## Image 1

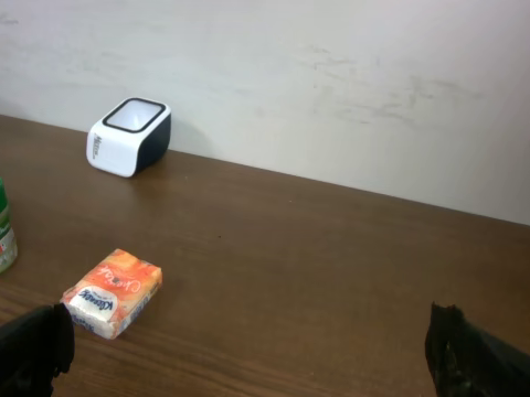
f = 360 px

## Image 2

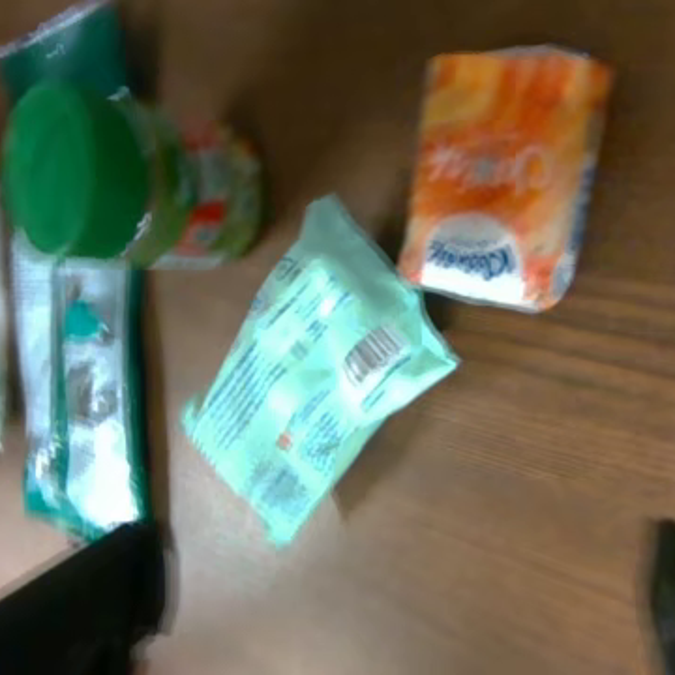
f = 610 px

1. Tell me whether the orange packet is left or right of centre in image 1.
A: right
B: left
B: left
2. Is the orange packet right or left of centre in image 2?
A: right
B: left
A: right
